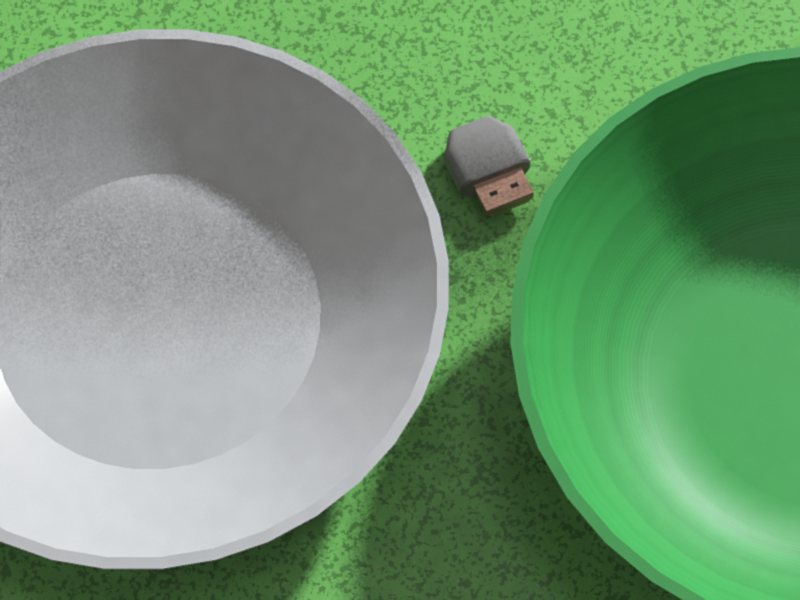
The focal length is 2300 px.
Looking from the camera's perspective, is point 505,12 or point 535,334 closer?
point 535,334

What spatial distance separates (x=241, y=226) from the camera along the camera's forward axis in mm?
621

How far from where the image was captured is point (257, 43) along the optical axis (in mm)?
623

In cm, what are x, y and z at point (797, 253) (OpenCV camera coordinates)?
(10.6, -1.2, 61.6)

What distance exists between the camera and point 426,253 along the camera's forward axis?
0.597 metres

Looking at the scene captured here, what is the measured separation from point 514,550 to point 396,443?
1.65 inches

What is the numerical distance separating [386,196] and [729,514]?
0.122 metres

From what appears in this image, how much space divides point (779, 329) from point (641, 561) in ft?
0.304

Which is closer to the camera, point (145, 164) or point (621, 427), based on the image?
point (621, 427)

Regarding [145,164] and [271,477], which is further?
[145,164]

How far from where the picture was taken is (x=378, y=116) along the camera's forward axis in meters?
0.613

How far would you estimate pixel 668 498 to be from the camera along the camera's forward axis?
22.85 inches

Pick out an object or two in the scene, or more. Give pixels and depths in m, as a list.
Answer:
- plug [489,164]: 0.623 m

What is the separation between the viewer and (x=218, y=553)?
22.04 inches

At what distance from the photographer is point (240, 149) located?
2.054 feet

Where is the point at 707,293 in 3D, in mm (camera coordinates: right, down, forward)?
(82, -2, 611)

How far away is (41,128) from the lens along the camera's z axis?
2.043ft

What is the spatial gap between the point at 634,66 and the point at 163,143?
5.26 inches
